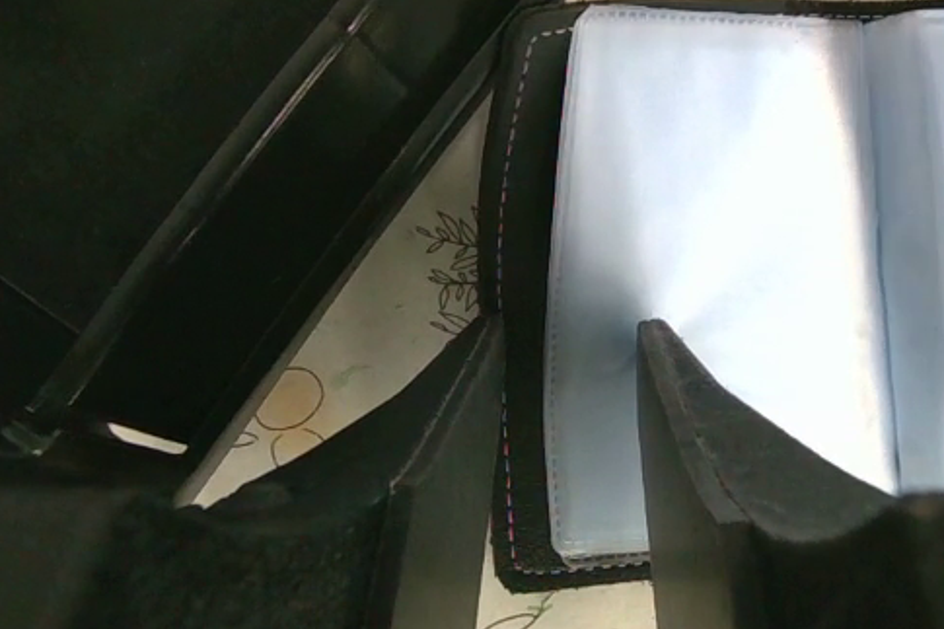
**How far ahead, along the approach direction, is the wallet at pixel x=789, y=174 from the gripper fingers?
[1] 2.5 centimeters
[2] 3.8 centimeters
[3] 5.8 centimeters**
1

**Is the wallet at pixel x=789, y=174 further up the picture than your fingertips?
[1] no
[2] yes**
2

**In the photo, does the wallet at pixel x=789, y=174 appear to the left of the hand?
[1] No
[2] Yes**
1

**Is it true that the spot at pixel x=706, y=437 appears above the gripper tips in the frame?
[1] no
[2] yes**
1

